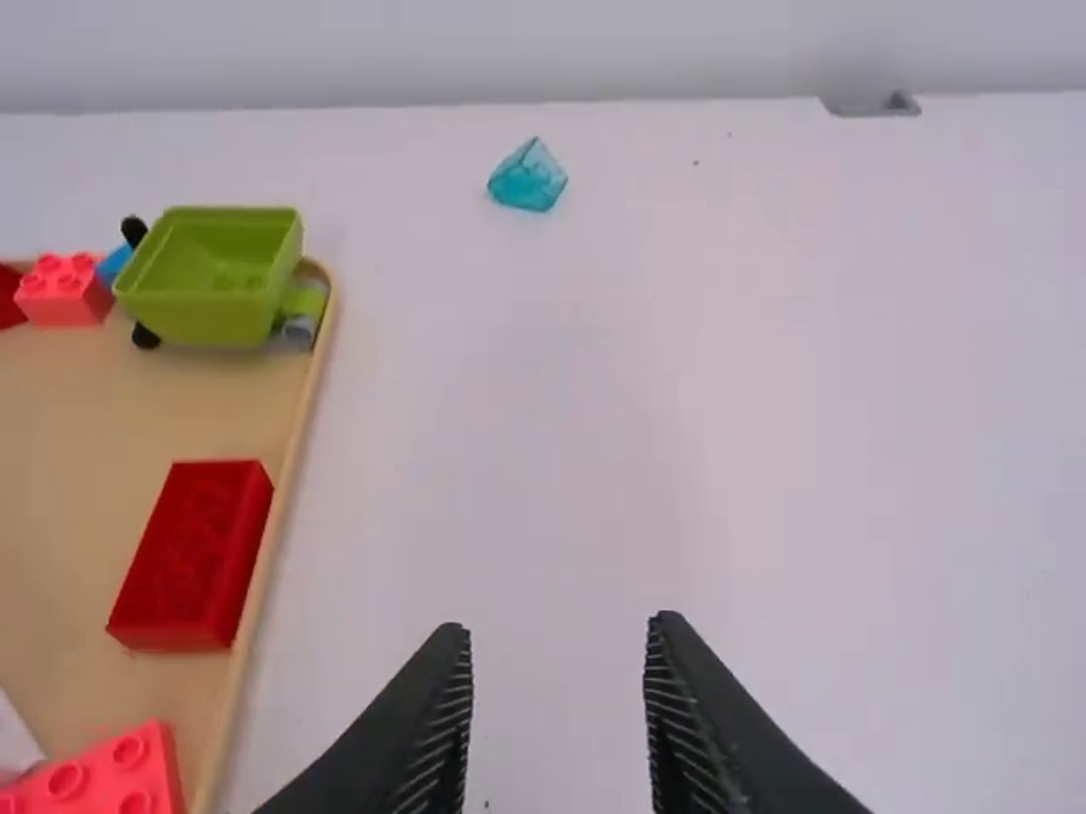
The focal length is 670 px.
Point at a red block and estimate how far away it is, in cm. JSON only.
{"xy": [187, 584], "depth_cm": 21.2}
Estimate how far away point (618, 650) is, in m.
0.223
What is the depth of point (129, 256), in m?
0.307
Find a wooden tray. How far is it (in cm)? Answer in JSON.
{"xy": [99, 414], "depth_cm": 28.6}
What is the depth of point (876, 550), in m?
0.247
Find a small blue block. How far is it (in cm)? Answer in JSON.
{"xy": [530, 182], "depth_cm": 38.4}
